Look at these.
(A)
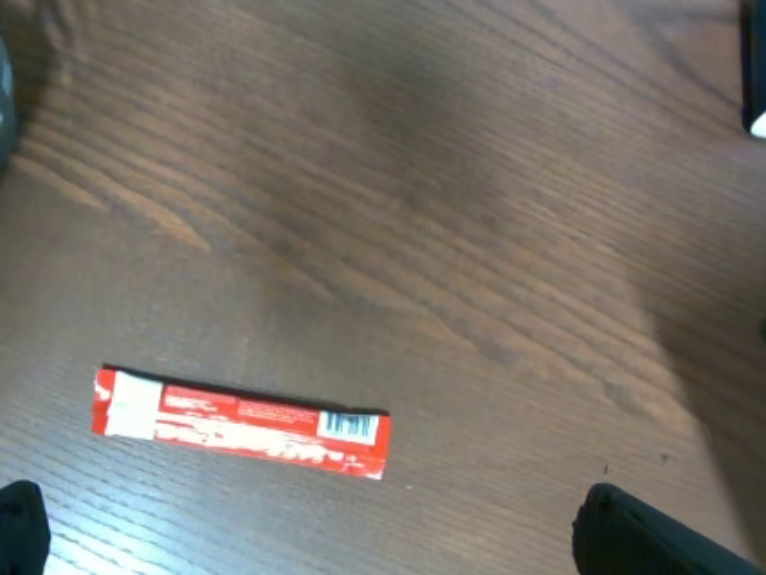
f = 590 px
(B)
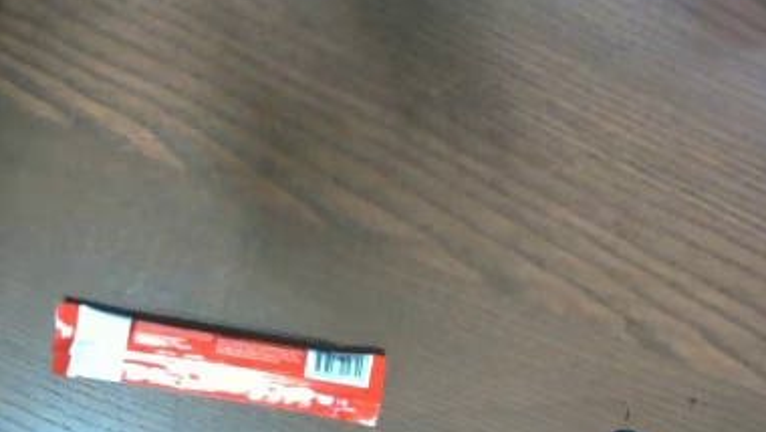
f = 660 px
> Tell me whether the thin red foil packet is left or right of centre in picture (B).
left
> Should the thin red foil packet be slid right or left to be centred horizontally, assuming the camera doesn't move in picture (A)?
right
